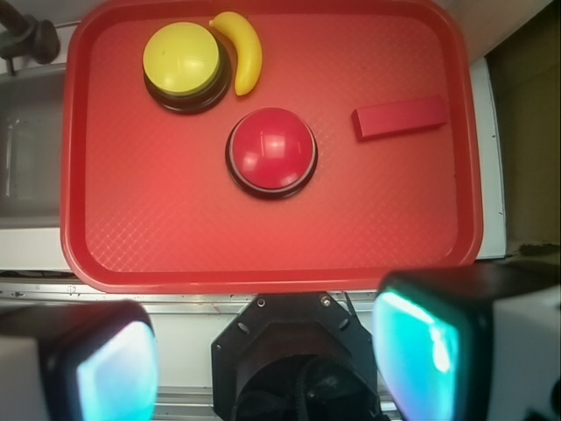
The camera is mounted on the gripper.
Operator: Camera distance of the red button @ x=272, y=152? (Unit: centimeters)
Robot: About 26.6 centimeters
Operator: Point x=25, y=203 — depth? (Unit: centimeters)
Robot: About 31.0 centimeters
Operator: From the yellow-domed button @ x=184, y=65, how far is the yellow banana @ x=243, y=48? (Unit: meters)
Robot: About 0.062 meters
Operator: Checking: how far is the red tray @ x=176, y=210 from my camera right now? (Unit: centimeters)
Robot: About 29.6 centimeters
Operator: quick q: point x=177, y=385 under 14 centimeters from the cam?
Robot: No
